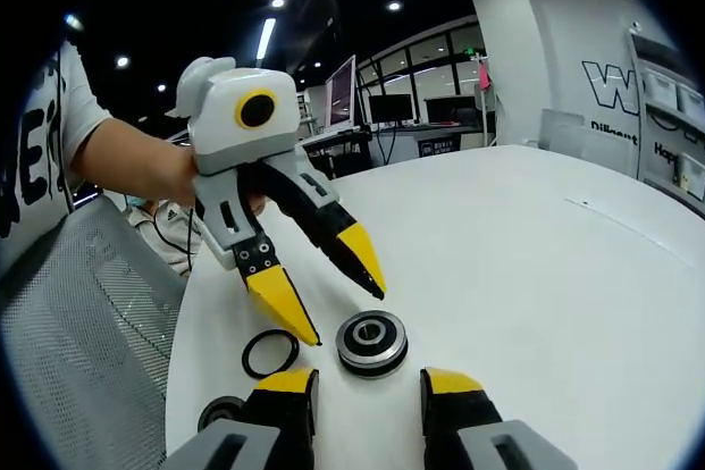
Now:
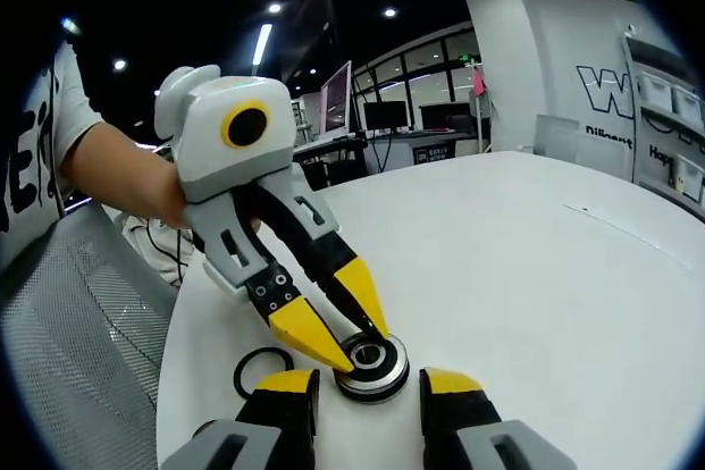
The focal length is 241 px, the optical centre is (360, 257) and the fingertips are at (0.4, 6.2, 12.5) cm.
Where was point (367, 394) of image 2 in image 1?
[367, 368]
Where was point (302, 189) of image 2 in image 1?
[306, 167]
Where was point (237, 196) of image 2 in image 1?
[241, 175]
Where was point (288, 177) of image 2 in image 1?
[293, 158]
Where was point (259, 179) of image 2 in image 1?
[266, 159]
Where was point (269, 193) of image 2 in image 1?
[276, 170]
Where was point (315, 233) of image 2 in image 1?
[319, 202]
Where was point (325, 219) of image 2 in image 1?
[327, 192]
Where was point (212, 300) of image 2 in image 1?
[221, 285]
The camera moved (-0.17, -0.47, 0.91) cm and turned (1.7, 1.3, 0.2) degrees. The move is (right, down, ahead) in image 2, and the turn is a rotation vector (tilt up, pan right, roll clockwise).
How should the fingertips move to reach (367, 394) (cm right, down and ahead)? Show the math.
In image 1: (367, 368)
Lens distortion: too large to triangulate
Depth by eye ≈ 10.9 cm
Right of the camera ≈ 0.4 cm
Down from the camera ≈ 7.0 cm
From the fingertips = (right, down, depth) - fingertips = (0.4, 7.0, 10.9) - (0.4, 6.2, 12.5) = (0.0, 0.8, -1.6) cm
Between the fingers? yes
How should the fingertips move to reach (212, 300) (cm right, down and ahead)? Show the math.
In image 1: (221, 285)
Lens distortion: too large to triangulate
Depth by eye ≈ 22.7 cm
Right of the camera ≈ -16.4 cm
Down from the camera ≈ 4.7 cm
From the fingertips = (right, down, depth) - fingertips = (-16.4, 4.7, 22.7) - (0.4, 6.2, 12.5) = (-16.8, -1.5, 10.2) cm
Between the fingers? no
